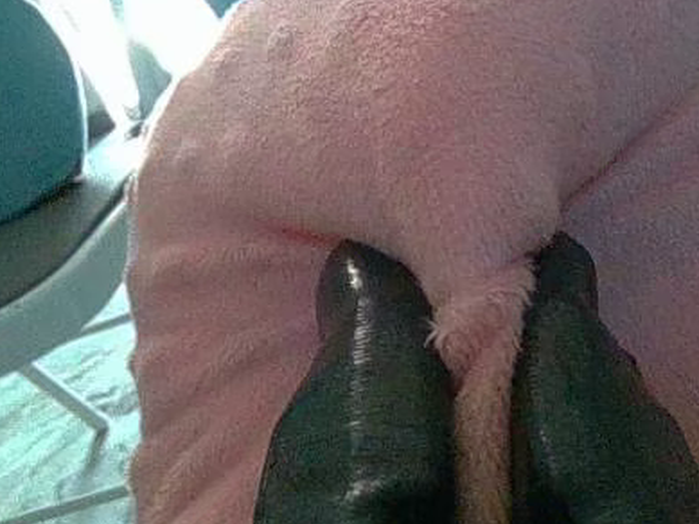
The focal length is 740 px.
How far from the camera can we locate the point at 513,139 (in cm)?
7.7

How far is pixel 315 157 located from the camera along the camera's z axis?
89 millimetres

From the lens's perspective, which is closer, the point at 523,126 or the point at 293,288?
the point at 523,126

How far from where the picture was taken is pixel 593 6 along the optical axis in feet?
0.292

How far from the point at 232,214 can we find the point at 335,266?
0.027 meters

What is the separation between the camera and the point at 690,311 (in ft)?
0.313

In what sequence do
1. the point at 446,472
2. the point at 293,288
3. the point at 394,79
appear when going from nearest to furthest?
1. the point at 446,472
2. the point at 394,79
3. the point at 293,288

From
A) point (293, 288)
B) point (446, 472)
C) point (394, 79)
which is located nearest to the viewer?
point (446, 472)

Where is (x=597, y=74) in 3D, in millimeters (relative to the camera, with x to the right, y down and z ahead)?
(31, -23, 88)

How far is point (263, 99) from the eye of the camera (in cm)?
10.1

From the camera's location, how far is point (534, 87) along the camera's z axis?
8.1 cm

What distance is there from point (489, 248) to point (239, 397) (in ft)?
0.170

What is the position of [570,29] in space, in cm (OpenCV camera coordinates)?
(2.7, -2.8, 8.6)

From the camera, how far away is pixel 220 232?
113 mm

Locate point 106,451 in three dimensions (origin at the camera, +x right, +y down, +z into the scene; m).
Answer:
(-0.316, 0.248, 0.994)

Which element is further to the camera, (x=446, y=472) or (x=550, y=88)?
(x=550, y=88)

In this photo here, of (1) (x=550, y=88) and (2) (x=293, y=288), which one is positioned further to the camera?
(2) (x=293, y=288)

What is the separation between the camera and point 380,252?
84 millimetres

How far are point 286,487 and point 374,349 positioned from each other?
0.047 feet

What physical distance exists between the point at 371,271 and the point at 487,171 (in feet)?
0.054

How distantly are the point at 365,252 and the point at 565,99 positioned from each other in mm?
29

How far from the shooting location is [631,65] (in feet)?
0.304

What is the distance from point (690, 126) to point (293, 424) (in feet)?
0.239
